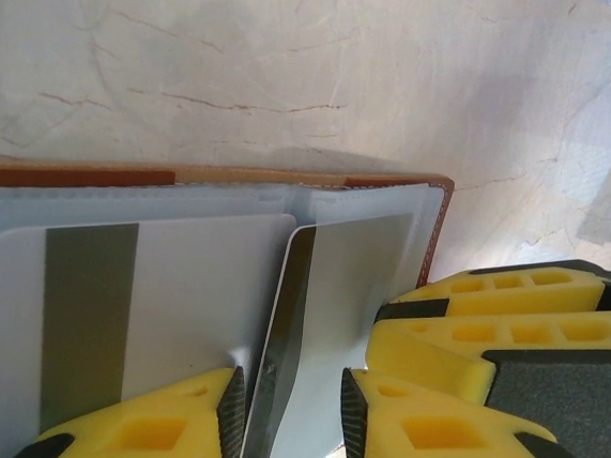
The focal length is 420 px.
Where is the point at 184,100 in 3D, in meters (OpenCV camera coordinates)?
(-0.020, -0.022, 0.070)

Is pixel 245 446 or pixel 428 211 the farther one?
pixel 428 211

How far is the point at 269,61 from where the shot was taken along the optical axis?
0.257 feet

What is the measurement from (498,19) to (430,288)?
8.4 centimetres

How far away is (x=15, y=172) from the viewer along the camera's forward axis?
0.06m

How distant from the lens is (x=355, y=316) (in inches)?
4.85

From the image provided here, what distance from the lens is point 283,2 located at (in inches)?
2.98

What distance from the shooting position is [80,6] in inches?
2.17

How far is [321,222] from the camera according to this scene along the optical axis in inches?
3.87

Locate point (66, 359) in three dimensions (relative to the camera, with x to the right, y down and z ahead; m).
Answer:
(-0.038, 0.021, 0.065)

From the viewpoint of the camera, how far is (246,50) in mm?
75

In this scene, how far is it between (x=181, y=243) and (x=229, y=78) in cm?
3.1

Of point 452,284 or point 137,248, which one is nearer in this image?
point 137,248

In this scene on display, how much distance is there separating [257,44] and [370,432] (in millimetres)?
68

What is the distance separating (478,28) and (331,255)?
0.08 m

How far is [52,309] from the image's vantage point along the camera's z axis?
0.06 m

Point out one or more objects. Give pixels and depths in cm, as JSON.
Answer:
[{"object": "credit cards", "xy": [194, 284], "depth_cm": 7.8}, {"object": "table", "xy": [274, 59], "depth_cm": 7.9}]

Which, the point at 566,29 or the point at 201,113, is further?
the point at 566,29
